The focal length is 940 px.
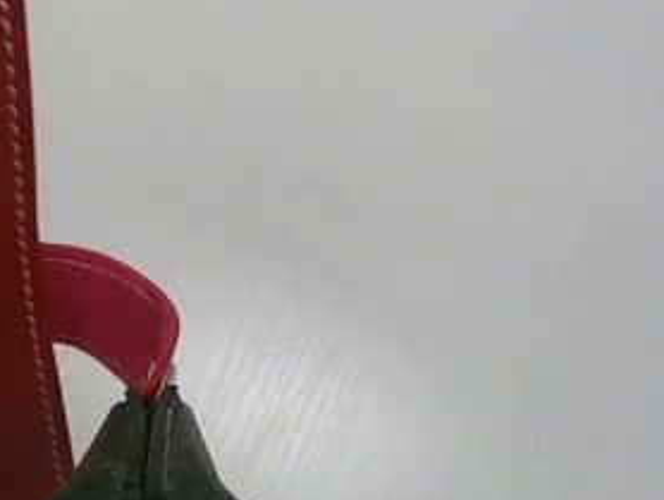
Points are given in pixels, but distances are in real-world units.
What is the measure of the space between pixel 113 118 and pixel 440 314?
16.4 centimetres

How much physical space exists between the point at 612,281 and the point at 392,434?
0.13 meters

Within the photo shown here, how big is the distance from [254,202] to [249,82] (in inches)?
2.06

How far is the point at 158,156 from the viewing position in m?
0.39

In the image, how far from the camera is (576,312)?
44.2 centimetres

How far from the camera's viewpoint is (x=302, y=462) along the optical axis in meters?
0.39

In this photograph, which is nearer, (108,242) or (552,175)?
(108,242)

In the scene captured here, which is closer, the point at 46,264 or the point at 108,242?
the point at 46,264

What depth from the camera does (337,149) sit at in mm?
416

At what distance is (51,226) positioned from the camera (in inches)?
14.45

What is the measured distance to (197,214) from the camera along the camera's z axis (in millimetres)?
389

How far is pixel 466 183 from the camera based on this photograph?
43.4 centimetres

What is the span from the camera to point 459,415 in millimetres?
414

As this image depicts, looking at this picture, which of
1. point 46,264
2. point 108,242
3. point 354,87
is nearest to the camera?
point 46,264

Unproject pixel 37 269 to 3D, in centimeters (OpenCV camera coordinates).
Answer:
(-4.5, 0.3, 13.8)

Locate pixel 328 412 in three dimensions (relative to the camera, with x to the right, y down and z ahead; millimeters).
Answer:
(-2, 68, 394)

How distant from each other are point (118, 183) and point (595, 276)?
221 millimetres

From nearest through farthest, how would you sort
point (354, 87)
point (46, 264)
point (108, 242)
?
point (46, 264)
point (108, 242)
point (354, 87)

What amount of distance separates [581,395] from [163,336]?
0.32m

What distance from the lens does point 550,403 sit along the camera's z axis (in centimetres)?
42.9

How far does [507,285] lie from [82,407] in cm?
19.5

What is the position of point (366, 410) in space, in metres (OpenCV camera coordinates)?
(0.014, 0.068, 0.399)
